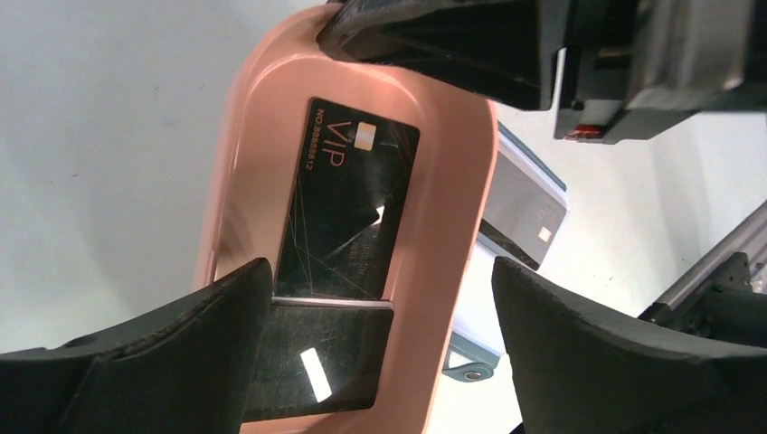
### Please tell me the depth of the black credit card @ (358, 149) as seen from the camera. I need it in inches. Just the number.
6.4

### Would you mind estimating how wide the black credit card @ (358, 149) is? I need it in inches. Just the number.
2.0

### What's the physical length of the black credit card @ (358, 149)? I need it in inches. Just the number.
3.2

